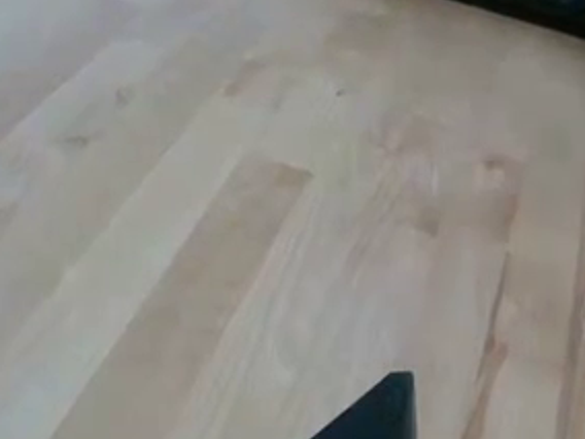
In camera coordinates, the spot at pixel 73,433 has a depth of 33.2 centimetres.
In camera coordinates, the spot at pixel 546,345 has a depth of 36.3 centimetres.
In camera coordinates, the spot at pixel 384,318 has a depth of 37.7 centimetres.
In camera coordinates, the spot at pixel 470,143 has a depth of 48.8 centimetres.
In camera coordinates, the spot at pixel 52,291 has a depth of 39.0 centimetres.
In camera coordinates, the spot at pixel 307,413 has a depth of 33.7 centimetres.
